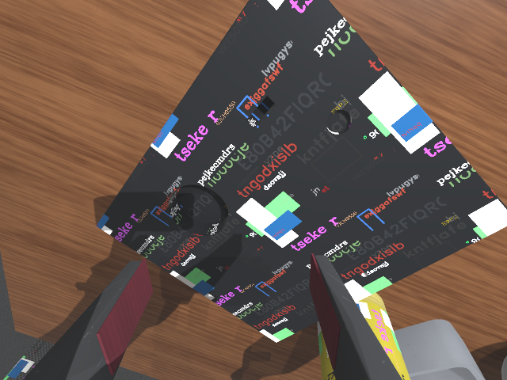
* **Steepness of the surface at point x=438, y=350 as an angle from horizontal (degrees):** 90
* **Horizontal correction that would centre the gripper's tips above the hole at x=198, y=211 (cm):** 5
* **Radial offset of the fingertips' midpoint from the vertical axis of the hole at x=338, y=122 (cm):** 6
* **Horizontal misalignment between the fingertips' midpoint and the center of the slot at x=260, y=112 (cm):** 4
